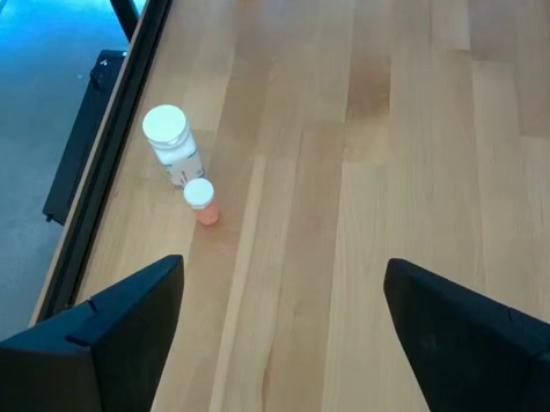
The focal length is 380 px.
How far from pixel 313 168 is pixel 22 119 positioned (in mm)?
1459

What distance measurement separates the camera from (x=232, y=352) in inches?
13.10

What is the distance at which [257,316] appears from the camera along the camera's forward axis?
1.132ft

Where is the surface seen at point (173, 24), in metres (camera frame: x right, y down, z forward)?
(-0.133, -0.236, 0.481)

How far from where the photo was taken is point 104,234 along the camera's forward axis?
14.66 inches

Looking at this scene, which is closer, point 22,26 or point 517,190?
point 517,190

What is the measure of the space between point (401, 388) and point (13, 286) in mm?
1263

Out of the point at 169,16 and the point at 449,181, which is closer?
the point at 449,181

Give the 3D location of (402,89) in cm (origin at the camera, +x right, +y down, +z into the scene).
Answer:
(14.7, -13.5, 44.3)

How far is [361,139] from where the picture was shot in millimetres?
418

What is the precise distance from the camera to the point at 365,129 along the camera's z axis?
0.423 metres

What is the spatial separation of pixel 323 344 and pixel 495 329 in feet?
0.948

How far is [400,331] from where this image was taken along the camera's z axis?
0.099 meters

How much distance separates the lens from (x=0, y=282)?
115.2 cm

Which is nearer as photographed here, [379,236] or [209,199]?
[209,199]

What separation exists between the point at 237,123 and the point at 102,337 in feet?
1.257

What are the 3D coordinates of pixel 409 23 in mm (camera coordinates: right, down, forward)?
(168, -230, 482)

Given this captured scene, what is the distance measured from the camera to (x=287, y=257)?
36.7cm

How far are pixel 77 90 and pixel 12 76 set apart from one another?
0.309 meters

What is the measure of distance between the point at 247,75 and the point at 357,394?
358 millimetres

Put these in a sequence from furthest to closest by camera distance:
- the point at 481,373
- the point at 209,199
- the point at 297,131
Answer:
the point at 297,131
the point at 209,199
the point at 481,373

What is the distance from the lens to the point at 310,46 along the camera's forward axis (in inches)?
18.40

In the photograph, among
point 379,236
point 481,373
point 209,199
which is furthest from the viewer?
point 379,236
